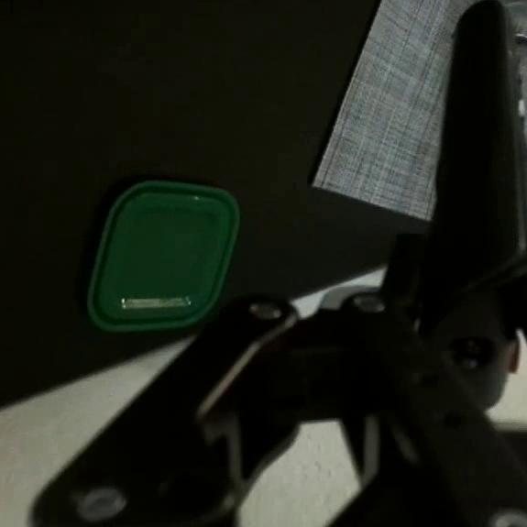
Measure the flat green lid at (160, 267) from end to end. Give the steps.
Physical span ≈ 9.3 cm
Edge pixels: (145, 331), (182, 182)
Span in the image = sqrt((182 - 145)^2 + (331 - 182)^2) = 154 px
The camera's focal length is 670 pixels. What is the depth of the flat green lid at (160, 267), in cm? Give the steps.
Depth = focal length * physical span / span in the image = 670 * 9.3 / 154 = 40.5 cm
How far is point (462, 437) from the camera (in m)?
0.09
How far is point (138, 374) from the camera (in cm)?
40.3
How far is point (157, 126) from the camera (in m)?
0.37
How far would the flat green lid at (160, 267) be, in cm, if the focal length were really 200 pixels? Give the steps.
Depth = focal length * physical span / span in the image = 200 * 9.3 / 154 = 12.1 cm
